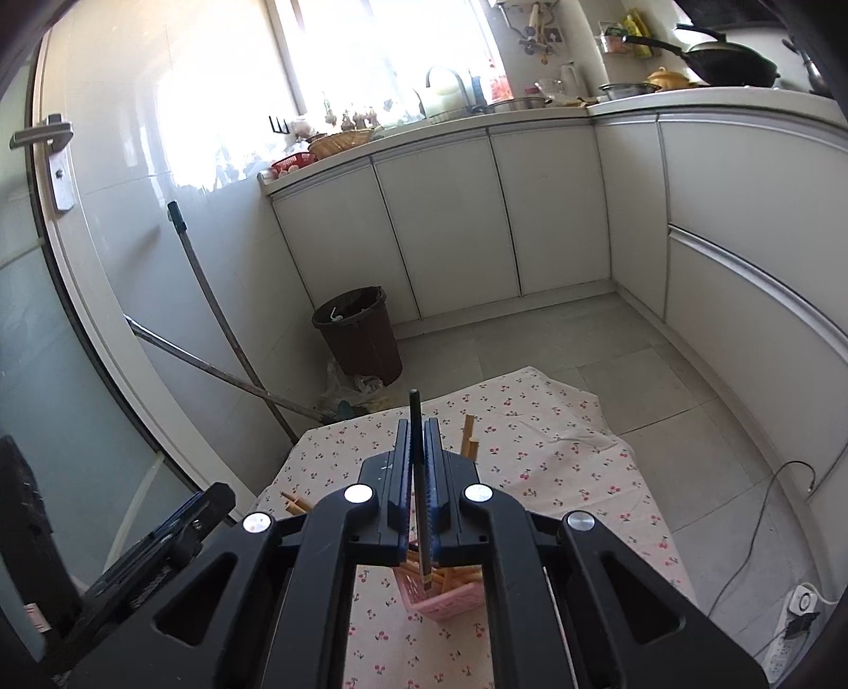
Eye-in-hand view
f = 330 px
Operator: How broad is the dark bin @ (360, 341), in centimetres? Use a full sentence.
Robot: The width of the dark bin @ (360, 341) is 21.3 centimetres.
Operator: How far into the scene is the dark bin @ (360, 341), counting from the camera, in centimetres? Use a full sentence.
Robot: From where the picture was taken, the dark bin @ (360, 341) is about 101.3 centimetres away.
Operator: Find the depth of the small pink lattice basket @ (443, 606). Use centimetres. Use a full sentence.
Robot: The small pink lattice basket @ (443, 606) has a depth from the camera of 24.5 centimetres.
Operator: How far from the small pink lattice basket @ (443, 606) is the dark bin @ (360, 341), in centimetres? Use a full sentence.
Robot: The small pink lattice basket @ (443, 606) lies at a distance from the dark bin @ (360, 341) of about 84.2 centimetres.
